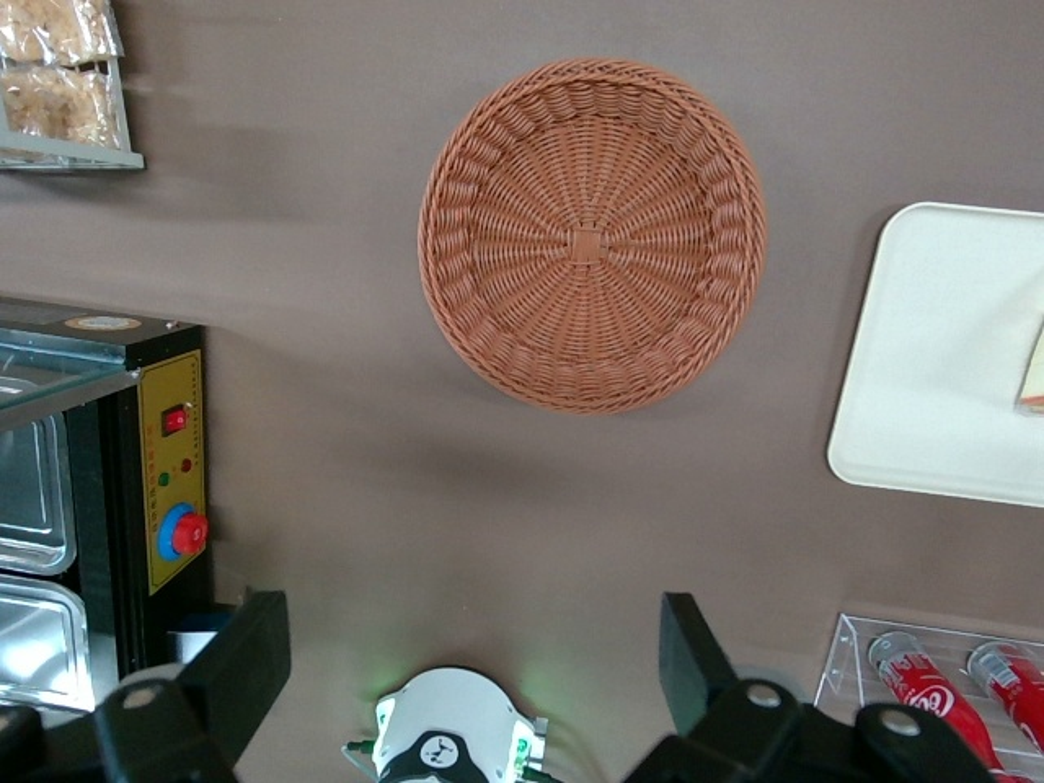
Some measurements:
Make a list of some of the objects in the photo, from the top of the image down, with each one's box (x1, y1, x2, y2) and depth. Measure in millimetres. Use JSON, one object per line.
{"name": "round wicker basket", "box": [419, 59, 765, 414], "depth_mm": 574}
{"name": "gray rack", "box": [0, 59, 145, 171], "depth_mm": 521}
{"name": "packaged bread", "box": [0, 65, 121, 148], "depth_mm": 559}
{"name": "white rectangular tray", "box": [829, 202, 1044, 507], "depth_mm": 573}
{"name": "black yellow oven", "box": [0, 297, 212, 714], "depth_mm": 571}
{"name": "clear plastic container", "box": [814, 613, 1044, 783], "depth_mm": 678}
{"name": "red soda can", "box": [868, 631, 1029, 783], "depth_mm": 629}

